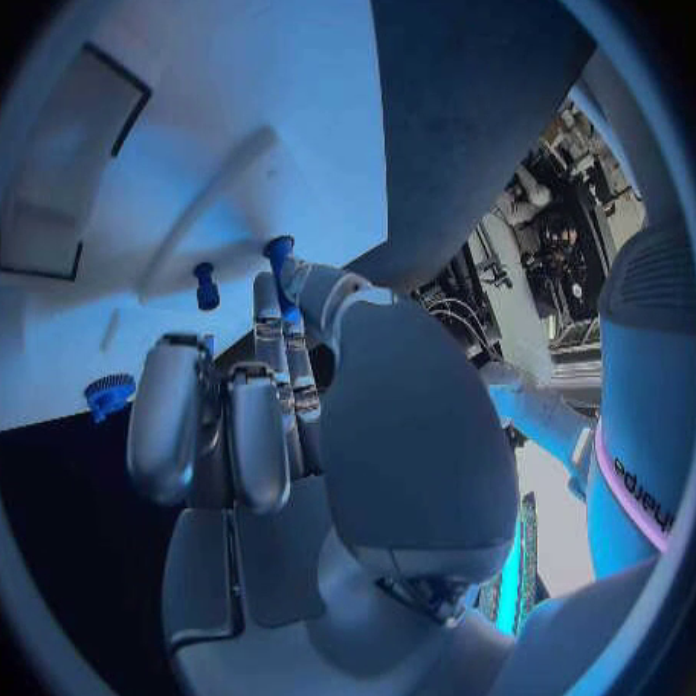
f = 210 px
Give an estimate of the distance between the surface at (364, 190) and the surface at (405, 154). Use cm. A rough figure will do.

4 cm

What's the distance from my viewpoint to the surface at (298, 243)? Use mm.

142 mm

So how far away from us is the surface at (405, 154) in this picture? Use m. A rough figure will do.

0.12 m

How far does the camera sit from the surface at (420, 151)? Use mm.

118 mm

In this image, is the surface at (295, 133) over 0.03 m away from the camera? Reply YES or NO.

YES

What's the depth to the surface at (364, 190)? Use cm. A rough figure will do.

13 cm

